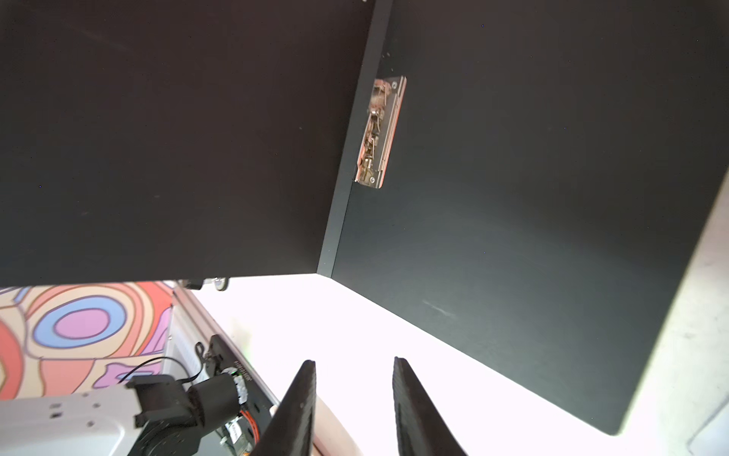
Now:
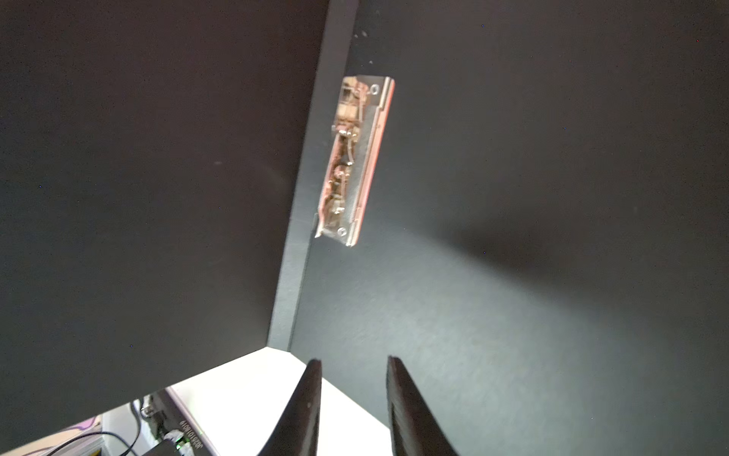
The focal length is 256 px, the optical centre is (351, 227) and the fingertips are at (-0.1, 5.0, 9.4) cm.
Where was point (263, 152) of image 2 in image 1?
[325, 123]
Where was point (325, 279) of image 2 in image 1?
[360, 216]
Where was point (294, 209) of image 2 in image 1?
[341, 165]
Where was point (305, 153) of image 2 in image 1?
[349, 128]
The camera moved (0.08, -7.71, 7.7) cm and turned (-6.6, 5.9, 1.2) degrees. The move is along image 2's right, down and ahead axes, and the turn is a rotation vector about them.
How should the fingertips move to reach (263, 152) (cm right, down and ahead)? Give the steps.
Same point in image 1: (325, 123)
Lens distortion: small, but non-square pixels can throw off triangulation
Depth ≈ 15.2 cm
Right of the camera ≈ -5.2 cm
Down from the camera ≈ -4.1 cm
From the fingertips = (right, down, depth) - fingertips = (-5.2, -4.1, 15.2) - (-0.1, 5.0, 9.4) = (-5.1, -9.1, 5.8) cm
If I closed now, would that point be between the fingertips? no
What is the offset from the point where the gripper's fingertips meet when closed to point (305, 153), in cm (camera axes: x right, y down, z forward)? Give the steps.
Same point in image 1: (349, 128)
Lens distortion: small, but non-square pixels can throw off triangulation
Depth ≈ 17.6 cm
Right of the camera ≈ -3.2 cm
Down from the camera ≈ -4.7 cm
From the fingertips = (right, down, depth) - fingertips = (-3.2, -4.7, 17.6) - (-0.1, 5.0, 9.4) = (-3.1, -9.7, 8.2) cm
If I closed now, would that point be between the fingertips? no
